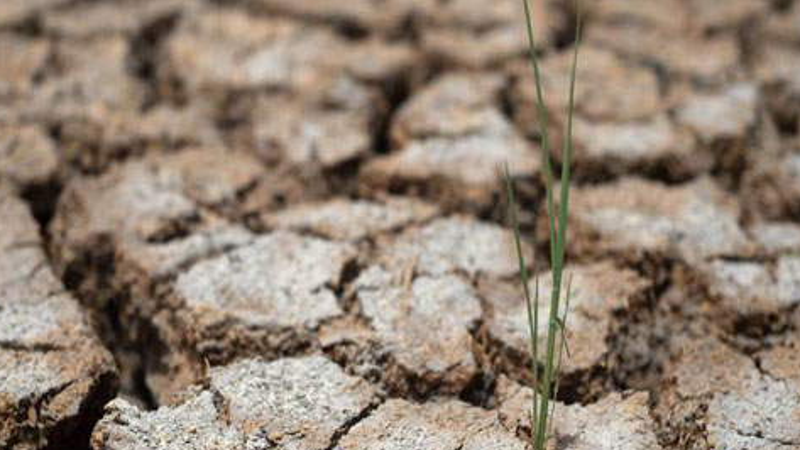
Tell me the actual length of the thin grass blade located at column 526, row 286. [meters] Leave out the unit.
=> 0.073
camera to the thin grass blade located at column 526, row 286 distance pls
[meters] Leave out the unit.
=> 0.427
